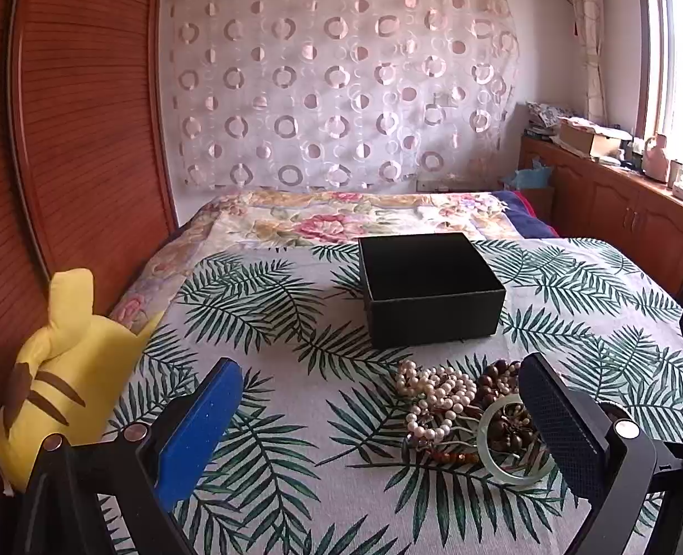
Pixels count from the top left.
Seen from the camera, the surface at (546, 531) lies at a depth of 14.7 centimetres.
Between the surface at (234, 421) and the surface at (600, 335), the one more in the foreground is the surface at (234, 421).
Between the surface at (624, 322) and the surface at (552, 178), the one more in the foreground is the surface at (624, 322).
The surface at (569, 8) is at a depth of 144.5 centimetres.
